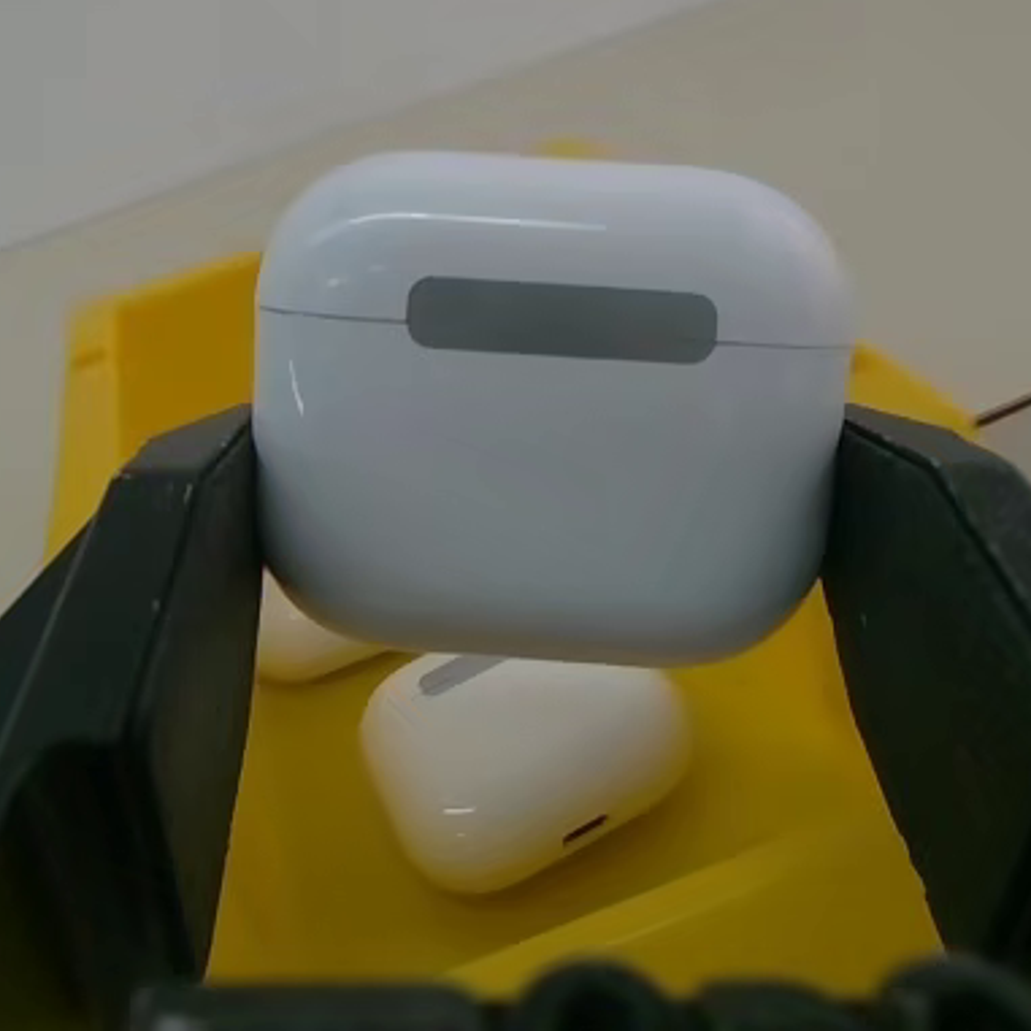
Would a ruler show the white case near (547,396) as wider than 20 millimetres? Yes.
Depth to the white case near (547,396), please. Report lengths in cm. 8.5 centimetres.
